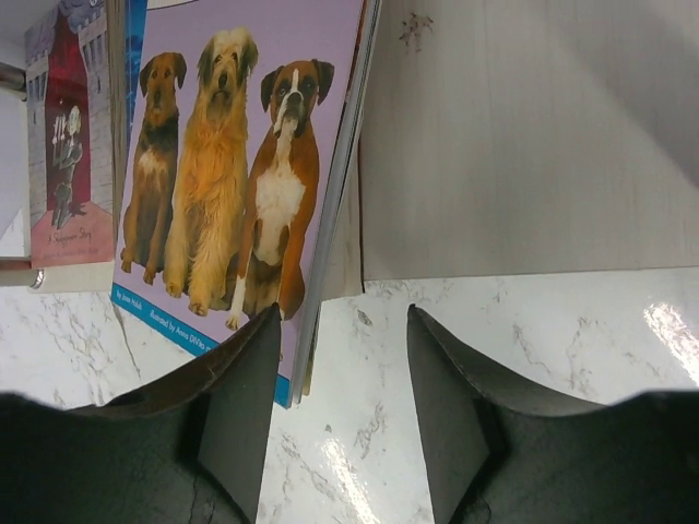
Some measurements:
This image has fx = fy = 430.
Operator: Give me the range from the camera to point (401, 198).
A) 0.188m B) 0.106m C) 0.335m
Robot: A
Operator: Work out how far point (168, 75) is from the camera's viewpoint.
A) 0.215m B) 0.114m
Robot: A
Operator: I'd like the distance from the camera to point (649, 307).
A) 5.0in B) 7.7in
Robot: B
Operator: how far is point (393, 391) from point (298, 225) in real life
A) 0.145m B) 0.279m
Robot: A
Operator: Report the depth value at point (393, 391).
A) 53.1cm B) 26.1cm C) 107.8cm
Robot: B
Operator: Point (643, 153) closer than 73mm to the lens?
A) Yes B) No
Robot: B
